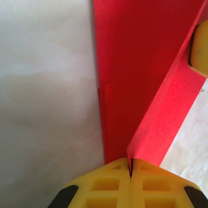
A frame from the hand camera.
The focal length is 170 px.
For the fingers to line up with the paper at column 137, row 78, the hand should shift 0.1 inches to the right.
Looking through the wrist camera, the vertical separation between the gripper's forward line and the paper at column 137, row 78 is 2.0 inches up.
